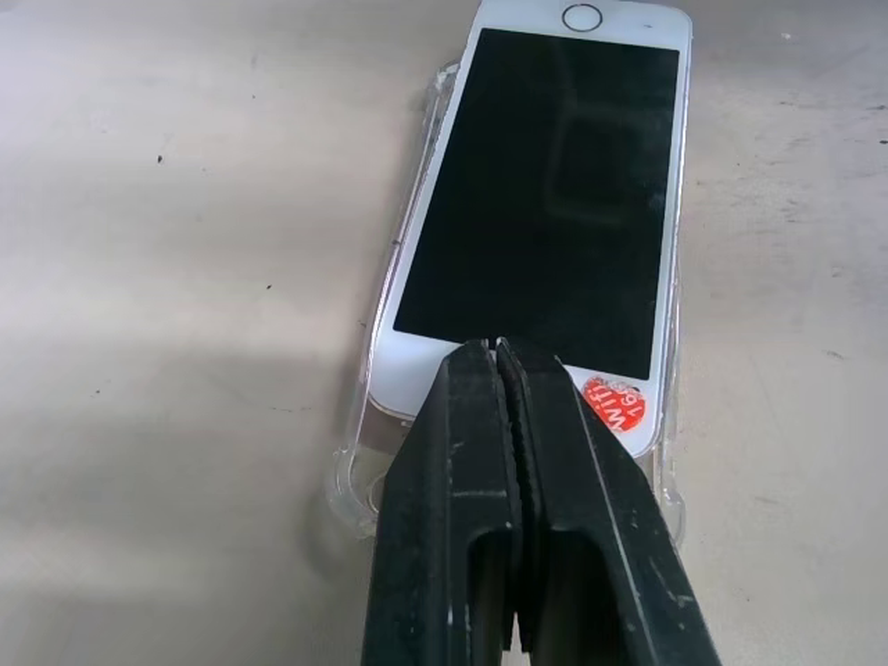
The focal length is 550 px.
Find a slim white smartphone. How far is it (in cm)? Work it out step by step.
Location: (541, 232)
Edge pixels: (416, 193), (676, 235)
Span in pixels = √((676 − 416)² + (235 − 193)²) = 263 px
Real span ≈ 5.6 cm
Distance = focal length × real span ÷ span in pixels = 550 × 5.6 ÷ 263 = 11.7 cm
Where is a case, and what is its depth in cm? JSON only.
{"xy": [375, 433], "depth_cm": 10.3}
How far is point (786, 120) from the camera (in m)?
0.141
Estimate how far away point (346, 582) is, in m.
0.090
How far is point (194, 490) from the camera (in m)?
0.098
